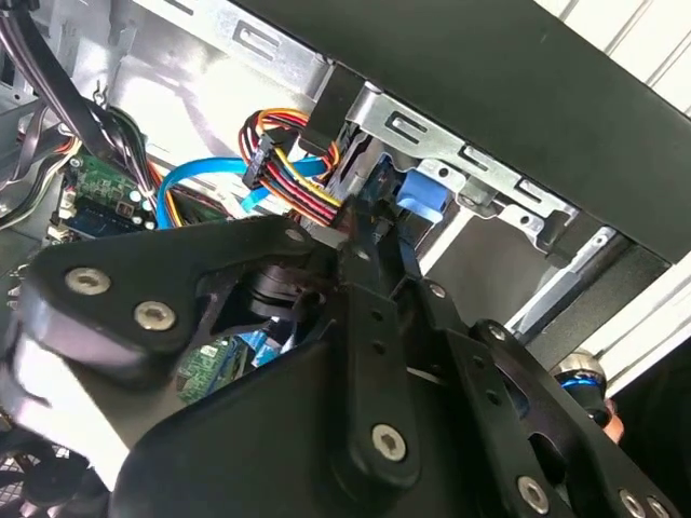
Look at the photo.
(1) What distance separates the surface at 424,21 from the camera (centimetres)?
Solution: 10.5 centimetres.
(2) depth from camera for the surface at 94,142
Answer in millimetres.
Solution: 184 millimetres.
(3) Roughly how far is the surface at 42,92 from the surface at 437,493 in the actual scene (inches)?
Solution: 7.4 inches.
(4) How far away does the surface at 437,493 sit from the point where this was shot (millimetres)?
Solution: 66 millimetres.
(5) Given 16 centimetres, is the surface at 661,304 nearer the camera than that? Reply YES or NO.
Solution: NO.
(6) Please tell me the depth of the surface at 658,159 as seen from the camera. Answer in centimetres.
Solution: 12.5 centimetres.
